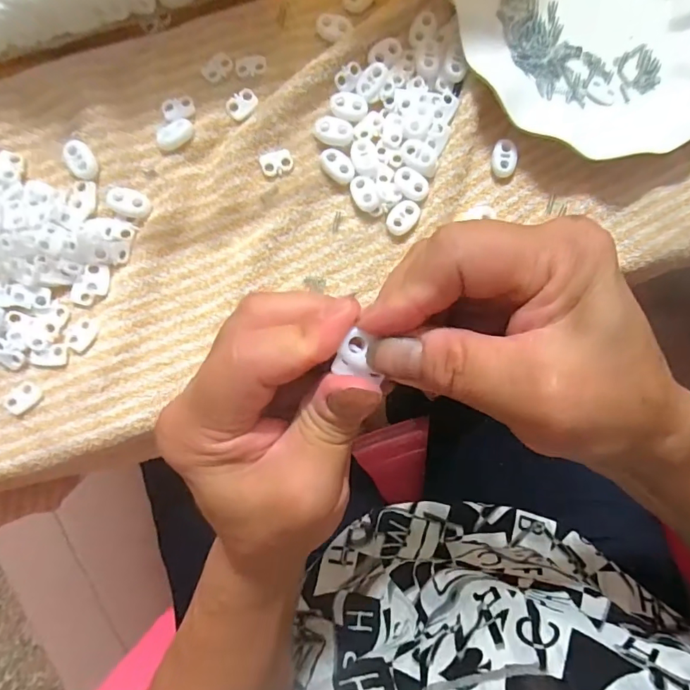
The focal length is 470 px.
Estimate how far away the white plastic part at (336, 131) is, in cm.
28.0
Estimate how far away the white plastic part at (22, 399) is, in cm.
26.3
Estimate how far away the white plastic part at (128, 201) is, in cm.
26.9
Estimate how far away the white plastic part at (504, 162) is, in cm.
29.2
